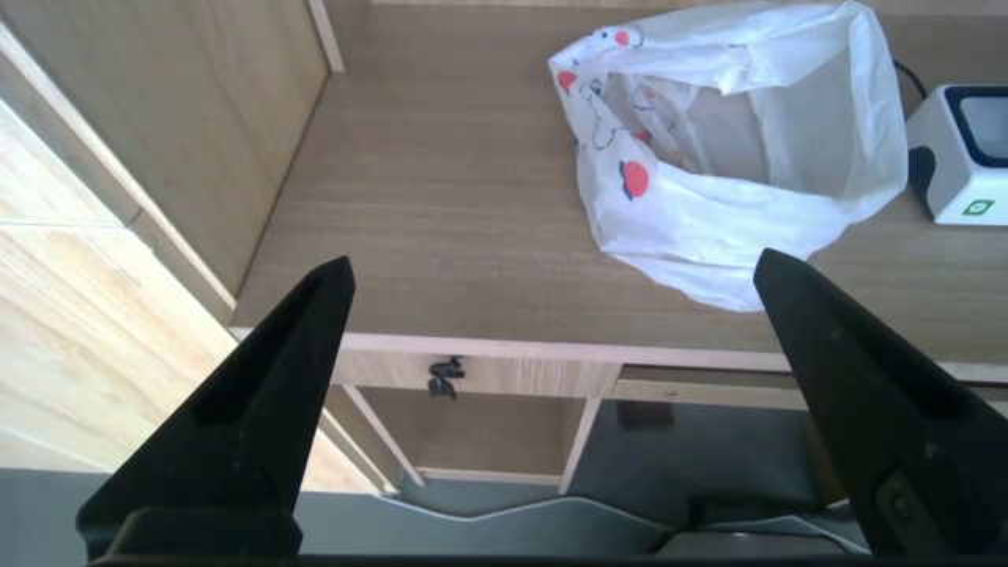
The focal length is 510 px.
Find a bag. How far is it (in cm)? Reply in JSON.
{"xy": [725, 142], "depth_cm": 50.1}
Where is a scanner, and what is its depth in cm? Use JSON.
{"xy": [969, 150], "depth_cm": 41.7}
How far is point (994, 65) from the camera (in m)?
0.594
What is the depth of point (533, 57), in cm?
58.7
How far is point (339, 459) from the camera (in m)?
0.735
